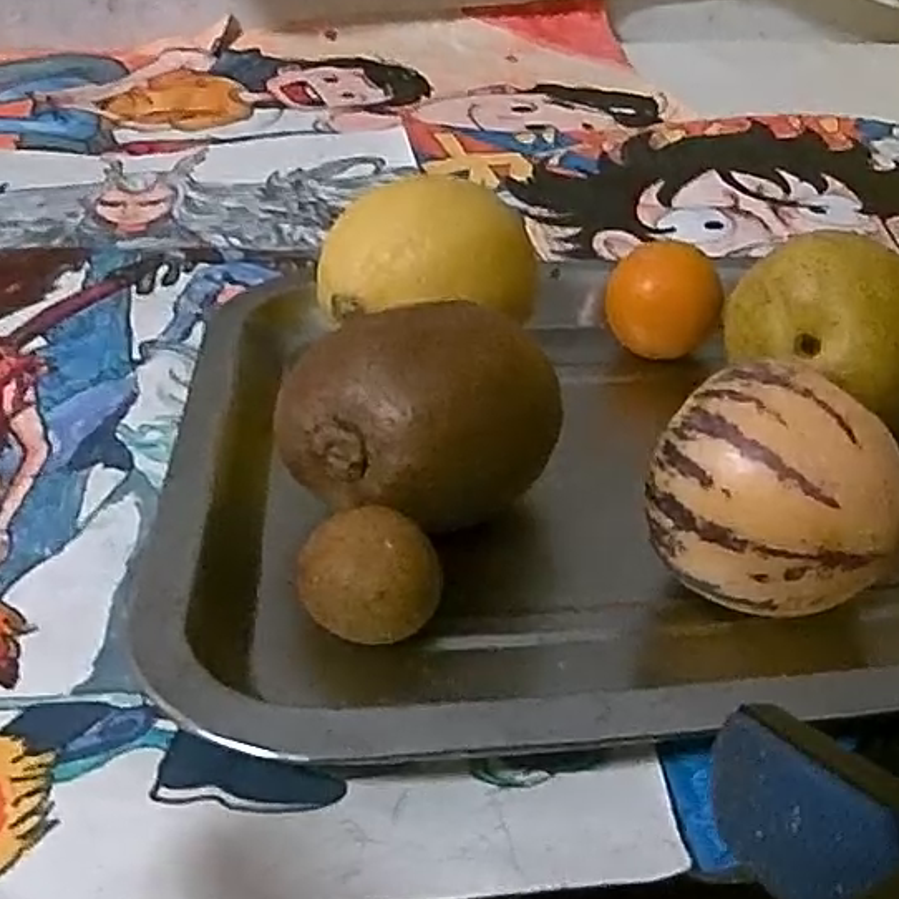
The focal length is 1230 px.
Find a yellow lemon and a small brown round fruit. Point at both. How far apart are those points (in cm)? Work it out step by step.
Yellow lemon: pixel (428, 249), depth: about 31.2 cm
Small brown round fruit: pixel (370, 573), depth: about 23.1 cm
Difference in the image plane: about 7.4 cm
Depth difference = 31.2 - 23.1 = 8.1 cm
Total distance = sqrt(difference in the image plane^2 + depth difference^2) = sqrt(7.4^2 + 8.1^2) = 11.0 cm
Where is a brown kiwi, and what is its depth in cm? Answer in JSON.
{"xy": [415, 415], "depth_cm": 24.8}
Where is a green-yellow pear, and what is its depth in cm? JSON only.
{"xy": [826, 307], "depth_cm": 26.6}
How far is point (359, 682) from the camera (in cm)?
23.6
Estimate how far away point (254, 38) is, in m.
0.63
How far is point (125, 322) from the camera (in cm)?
36.5
